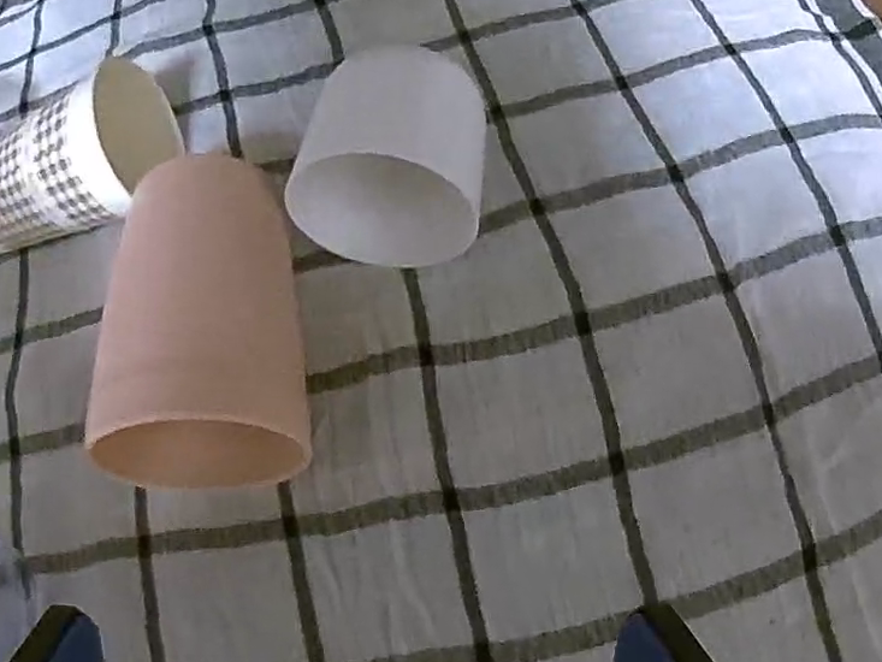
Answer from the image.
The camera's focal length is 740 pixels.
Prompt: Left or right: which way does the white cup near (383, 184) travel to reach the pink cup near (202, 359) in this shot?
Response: left

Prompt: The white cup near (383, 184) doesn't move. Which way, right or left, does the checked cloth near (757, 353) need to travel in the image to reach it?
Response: left

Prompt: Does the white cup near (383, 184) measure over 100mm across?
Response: no

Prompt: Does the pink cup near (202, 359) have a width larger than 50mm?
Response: yes

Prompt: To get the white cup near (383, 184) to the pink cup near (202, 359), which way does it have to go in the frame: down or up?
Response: down

